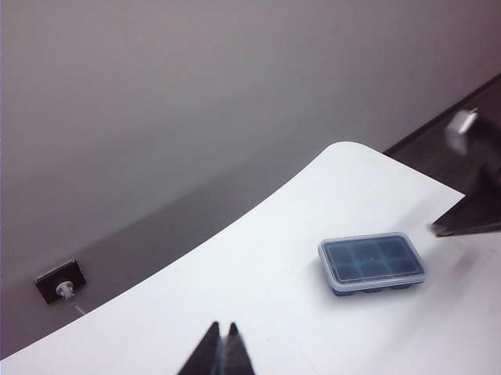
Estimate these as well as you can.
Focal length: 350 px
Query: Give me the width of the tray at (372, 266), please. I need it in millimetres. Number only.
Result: 69
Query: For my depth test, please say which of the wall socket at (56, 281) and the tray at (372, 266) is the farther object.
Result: wall socket
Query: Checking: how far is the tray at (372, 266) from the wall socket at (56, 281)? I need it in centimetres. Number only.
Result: 68.0
